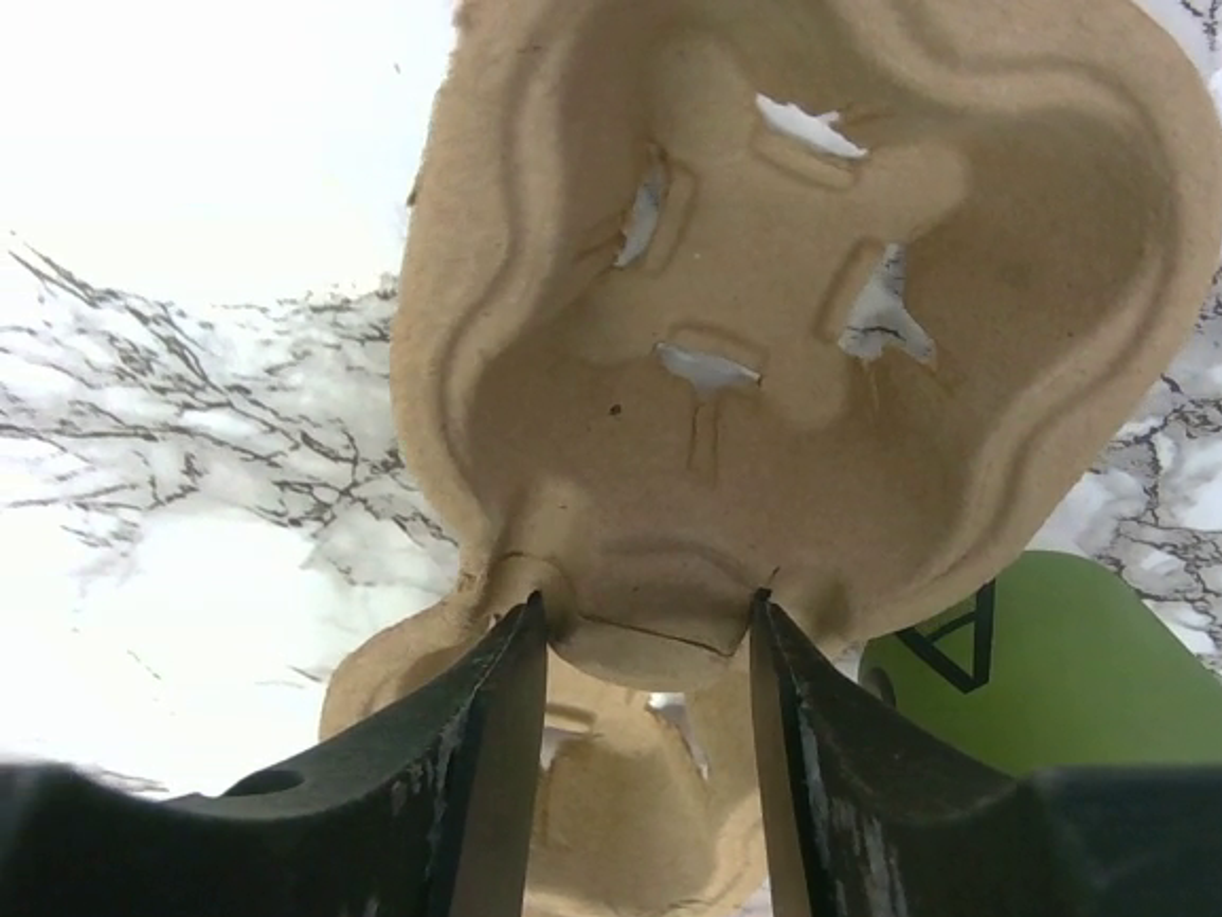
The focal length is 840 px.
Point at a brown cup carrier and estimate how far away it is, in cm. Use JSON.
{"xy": [651, 433], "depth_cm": 14.5}
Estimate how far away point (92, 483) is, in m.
0.168
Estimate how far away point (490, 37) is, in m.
0.090
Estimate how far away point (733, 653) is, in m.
0.147
